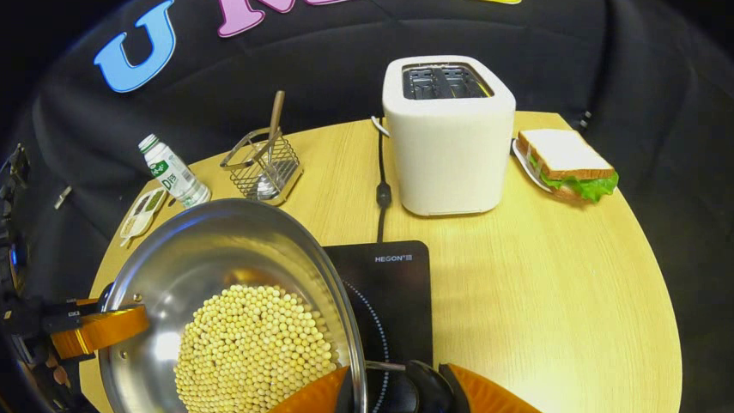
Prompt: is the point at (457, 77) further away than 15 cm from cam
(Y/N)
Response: Y

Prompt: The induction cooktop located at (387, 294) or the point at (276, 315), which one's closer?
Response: The point at (276, 315)

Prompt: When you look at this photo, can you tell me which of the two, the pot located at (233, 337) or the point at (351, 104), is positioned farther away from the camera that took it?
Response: The point at (351, 104)

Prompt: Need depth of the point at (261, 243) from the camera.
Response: Approximately 20 cm

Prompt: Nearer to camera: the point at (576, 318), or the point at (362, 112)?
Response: The point at (576, 318)

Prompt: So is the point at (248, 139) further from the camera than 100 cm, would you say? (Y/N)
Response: N

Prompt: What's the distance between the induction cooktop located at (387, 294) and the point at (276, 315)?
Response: Approximately 10 cm

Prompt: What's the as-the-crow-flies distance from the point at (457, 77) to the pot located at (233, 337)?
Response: Approximately 42 cm

